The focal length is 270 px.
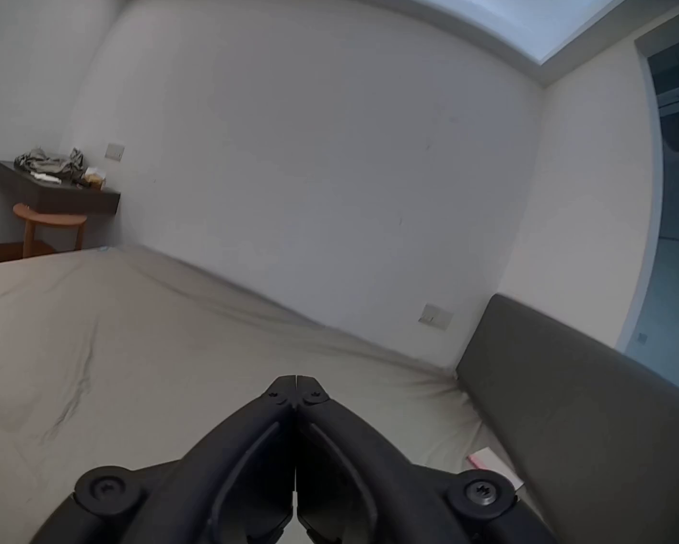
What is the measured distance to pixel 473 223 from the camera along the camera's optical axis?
1341mm

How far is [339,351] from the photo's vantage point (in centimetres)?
117.0

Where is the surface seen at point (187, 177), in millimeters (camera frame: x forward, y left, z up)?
(1289, 835, 530)

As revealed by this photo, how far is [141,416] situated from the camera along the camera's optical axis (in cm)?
41.6

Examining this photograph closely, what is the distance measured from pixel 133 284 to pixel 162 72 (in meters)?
1.390

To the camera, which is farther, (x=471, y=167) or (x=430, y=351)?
(x=430, y=351)

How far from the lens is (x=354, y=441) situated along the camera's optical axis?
2.62 inches

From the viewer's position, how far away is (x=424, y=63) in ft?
3.905

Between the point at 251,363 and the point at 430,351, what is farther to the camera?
the point at 430,351

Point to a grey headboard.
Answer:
(586, 418)

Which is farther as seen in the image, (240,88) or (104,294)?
(240,88)

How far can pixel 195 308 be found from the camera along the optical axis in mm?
975

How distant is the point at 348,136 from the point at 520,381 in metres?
1.354

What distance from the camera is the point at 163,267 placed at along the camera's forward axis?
1185mm

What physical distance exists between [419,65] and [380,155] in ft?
2.025

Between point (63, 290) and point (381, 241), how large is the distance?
1384 millimetres

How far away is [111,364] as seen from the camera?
0.487 meters

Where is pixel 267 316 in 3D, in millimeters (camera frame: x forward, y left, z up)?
(1194, 324, -205)
